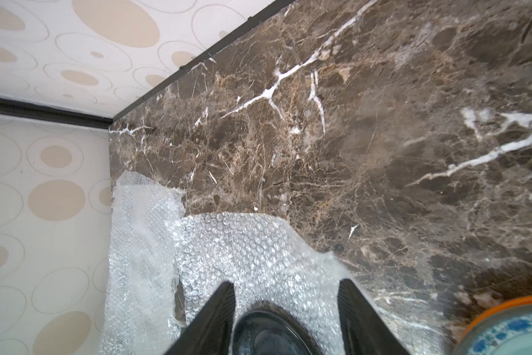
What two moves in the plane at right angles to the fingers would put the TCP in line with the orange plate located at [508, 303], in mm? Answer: 154mm right and 49mm down, then it's aligned.
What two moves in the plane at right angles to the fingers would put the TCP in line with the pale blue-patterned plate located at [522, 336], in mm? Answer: 163mm right and 69mm down, then it's aligned.
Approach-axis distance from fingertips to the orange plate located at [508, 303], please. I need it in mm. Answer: The orange plate located at [508, 303] is 28mm ahead.
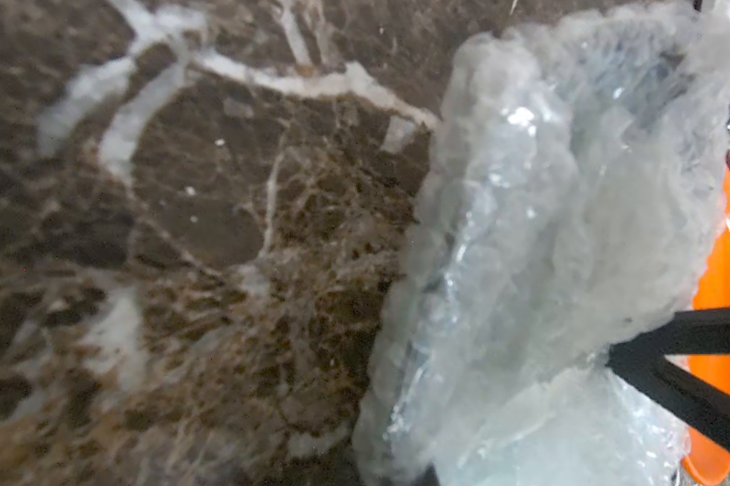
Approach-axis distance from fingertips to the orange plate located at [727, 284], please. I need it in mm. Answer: The orange plate is 169mm ahead.
